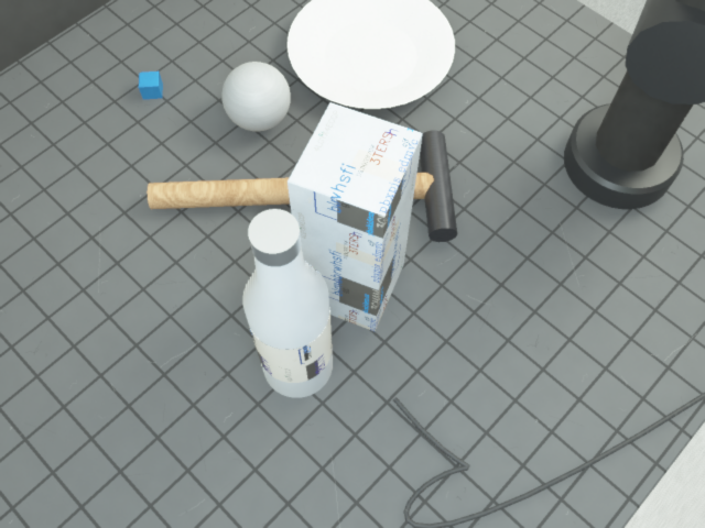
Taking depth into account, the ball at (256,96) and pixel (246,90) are 1 cm apart.
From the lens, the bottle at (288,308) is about 48 cm away.
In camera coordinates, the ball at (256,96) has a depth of 70 cm.
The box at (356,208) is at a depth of 48 cm.
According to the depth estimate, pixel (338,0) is 81 cm from the camera.
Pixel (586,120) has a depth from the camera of 72 cm.
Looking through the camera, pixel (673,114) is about 62 cm away.
